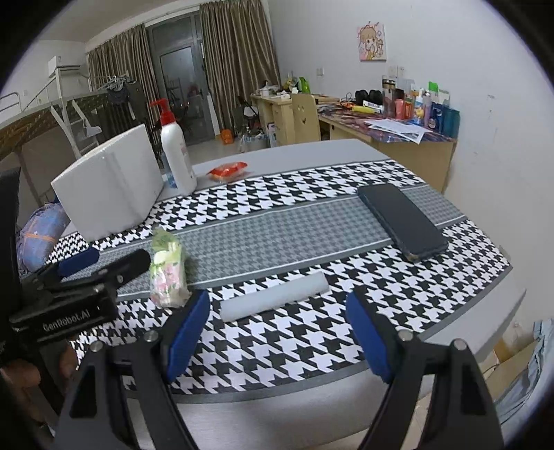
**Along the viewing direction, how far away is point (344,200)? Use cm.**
The camera is 32.1 centimeters from point (344,200).

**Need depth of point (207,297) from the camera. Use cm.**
11.1 centimeters.

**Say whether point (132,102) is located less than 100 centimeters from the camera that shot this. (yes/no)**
no

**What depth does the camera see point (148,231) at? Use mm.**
Approximately 319 millimeters.

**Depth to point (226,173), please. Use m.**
0.394 meters.

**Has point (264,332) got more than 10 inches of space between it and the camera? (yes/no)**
no

